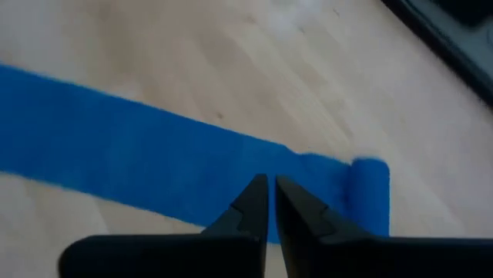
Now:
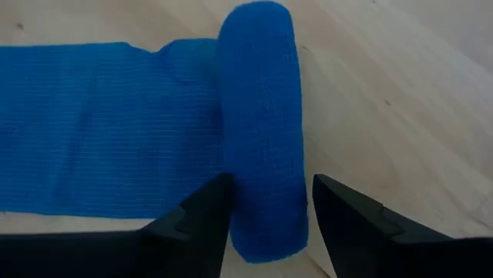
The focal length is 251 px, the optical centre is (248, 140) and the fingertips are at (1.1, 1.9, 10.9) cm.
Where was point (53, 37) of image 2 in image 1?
[240, 128]
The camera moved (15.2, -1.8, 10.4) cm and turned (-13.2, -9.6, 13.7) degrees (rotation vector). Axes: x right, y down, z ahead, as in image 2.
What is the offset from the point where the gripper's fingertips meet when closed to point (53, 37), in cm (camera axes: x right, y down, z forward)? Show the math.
Match in image 1: (240, 128)
Lens distortion: small
Without the rotation = (240, 128) rotated by (13.2, 9.6, -13.7) degrees = (273, 66)
Parallax in x = 273 - 53 = 220 px
Pixels from centre = 273 - 248 = 25 px
Depth = (focal length · move right - pixels from centre · move ahead) / parallax = (251 · 15.2 - 25 · 10.4) / 220 = (3815.2 - 260) / 220 = 3555.2 / 220 = 16.2 cm
Right of the camera ≈ -12.8 cm
Down from the camera ≈ -6.7 cm
Offset = (right, down, depth) - fingertips = (-12.8, -6.7, 16.2) - (1.1, 1.9, 10.9) = (-13.9, -8.6, 5.3) cm
Would the fingertips close on that exact spot? no
